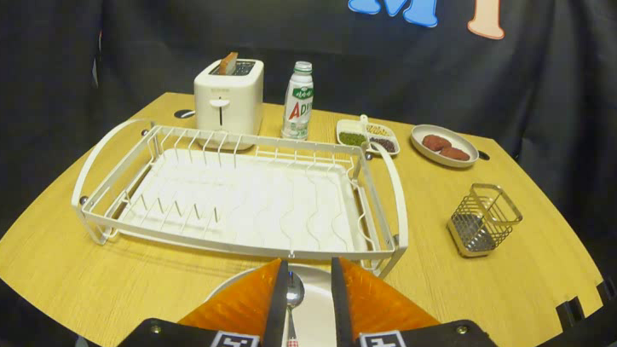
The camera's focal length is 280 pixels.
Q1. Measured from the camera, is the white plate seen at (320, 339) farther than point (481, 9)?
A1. no

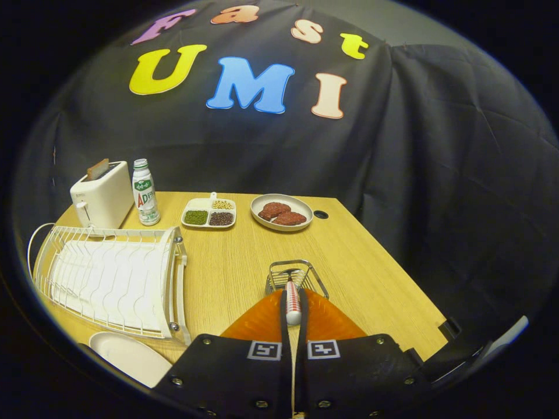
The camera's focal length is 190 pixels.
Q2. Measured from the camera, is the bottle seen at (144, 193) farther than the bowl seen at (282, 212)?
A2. no

